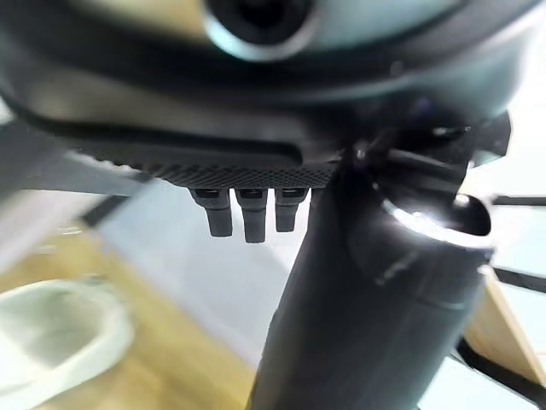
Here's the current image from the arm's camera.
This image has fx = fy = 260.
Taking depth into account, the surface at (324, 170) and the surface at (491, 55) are 1.5 inches apart.
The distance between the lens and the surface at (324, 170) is 2.8 inches.
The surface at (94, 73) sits 1.6 inches from the camera.
